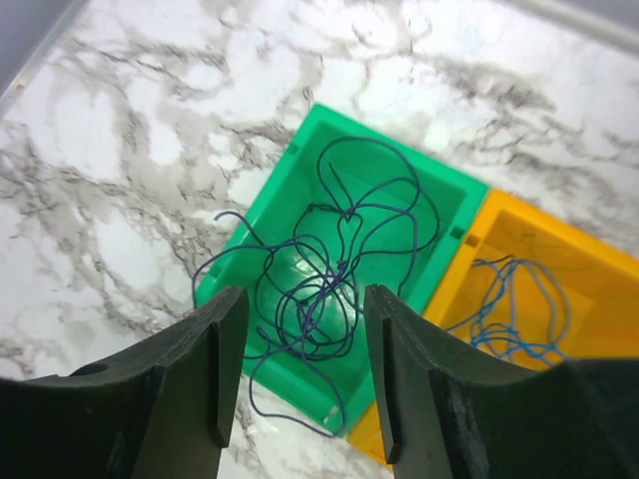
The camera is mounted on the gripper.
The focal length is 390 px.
Relative to the camera, pixel (208, 345) sits at a depth of 9.2 cm.
Relative to the camera, pixel (183, 441) sits at a depth of 7.6 cm.
Relative to the camera, pixel (529, 60) sits at a depth of 32.3 cm.
Relative to the camera, pixel (521, 164) sits at a depth of 30.7 cm.
Relative to the camera, pixel (276, 404) sits at a depth of 29.3 cm.
Relative to the camera, pixel (349, 363) sits at a depth of 28.9 cm.
